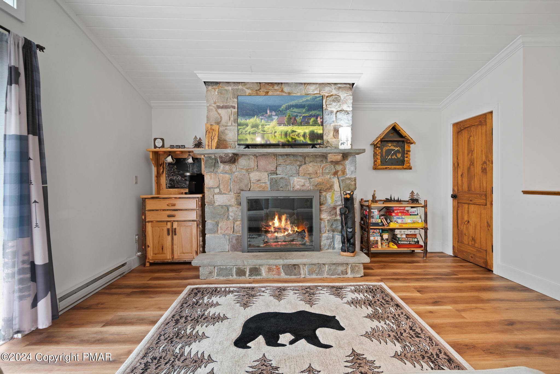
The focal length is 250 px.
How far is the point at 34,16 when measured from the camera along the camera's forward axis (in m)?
1.91

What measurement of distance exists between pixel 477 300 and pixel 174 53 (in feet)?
12.6

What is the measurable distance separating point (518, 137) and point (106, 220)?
450 centimetres

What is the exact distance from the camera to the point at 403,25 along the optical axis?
240 centimetres

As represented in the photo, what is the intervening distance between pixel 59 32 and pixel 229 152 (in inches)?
68.8

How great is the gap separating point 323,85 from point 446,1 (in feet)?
4.52

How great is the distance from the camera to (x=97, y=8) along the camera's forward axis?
2191 mm

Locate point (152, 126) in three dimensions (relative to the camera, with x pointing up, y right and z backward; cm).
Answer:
(93, -194, -387)

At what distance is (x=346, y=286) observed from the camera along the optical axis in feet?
8.46

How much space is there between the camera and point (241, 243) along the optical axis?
3096 mm

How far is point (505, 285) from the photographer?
8.64 ft

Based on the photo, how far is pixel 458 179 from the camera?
3.65m

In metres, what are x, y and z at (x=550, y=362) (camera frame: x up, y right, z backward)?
(-1.03, 1.59, -1.50)

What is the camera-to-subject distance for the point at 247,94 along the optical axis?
3.17 meters

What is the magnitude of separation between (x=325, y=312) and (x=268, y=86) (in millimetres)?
2592

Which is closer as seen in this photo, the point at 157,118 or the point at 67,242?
the point at 67,242

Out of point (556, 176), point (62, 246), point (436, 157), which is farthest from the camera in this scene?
point (436, 157)

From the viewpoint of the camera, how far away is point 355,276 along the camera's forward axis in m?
2.88

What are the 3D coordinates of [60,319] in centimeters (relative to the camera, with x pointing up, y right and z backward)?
(-105, -174, -202)

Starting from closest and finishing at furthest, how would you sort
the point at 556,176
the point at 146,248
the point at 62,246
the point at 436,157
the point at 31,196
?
the point at 31,196 < the point at 62,246 < the point at 556,176 < the point at 146,248 < the point at 436,157

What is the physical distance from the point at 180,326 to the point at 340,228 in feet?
6.59

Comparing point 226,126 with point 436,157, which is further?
point 436,157

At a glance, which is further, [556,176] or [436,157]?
[436,157]
